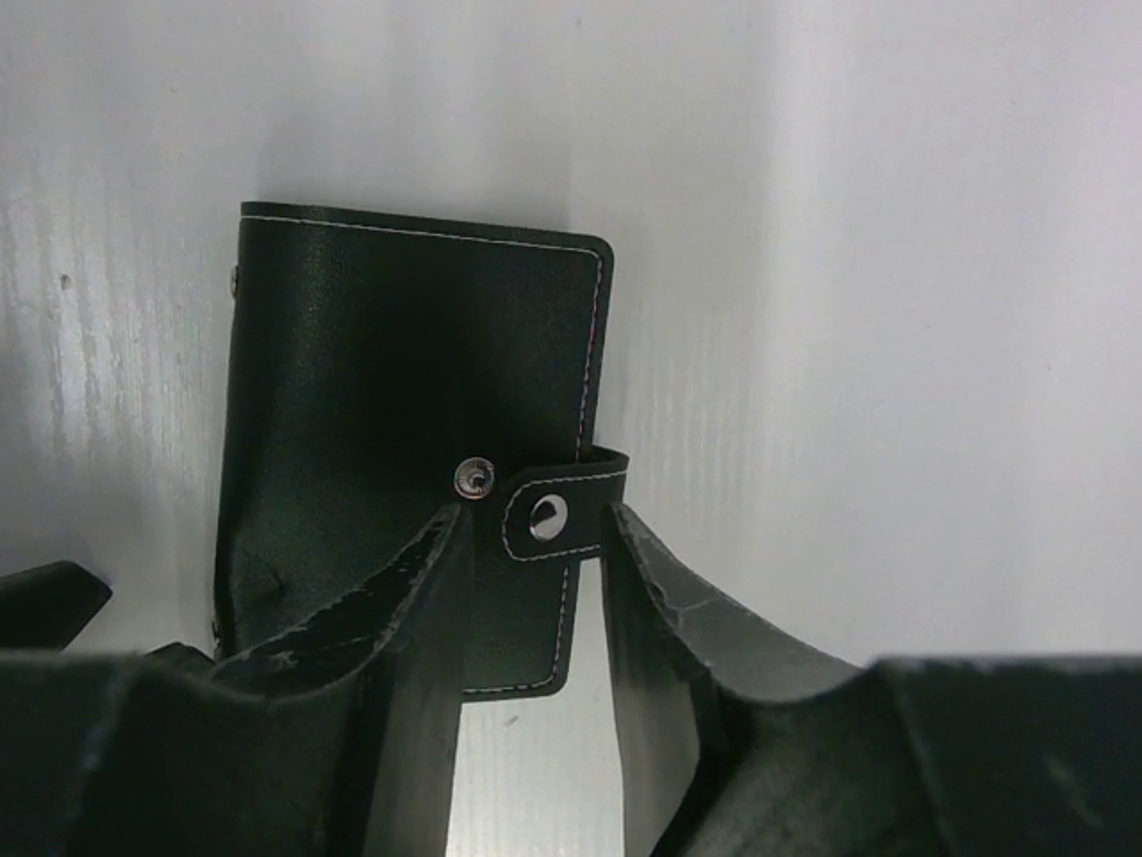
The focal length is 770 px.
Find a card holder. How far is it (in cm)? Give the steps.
Position in the image: (416, 329)
Edges: (226, 437), (623, 473)
Apparent size = sqrt((623 - 226)**2 + (473 - 437)**2) = 399 px
True size ~ 8.3 cm
Depth = focal length * true size / apparent size = 770 * 8.3 / 399 = 16.0 cm
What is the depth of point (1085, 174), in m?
0.21
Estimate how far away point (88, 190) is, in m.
0.15
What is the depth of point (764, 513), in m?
0.21
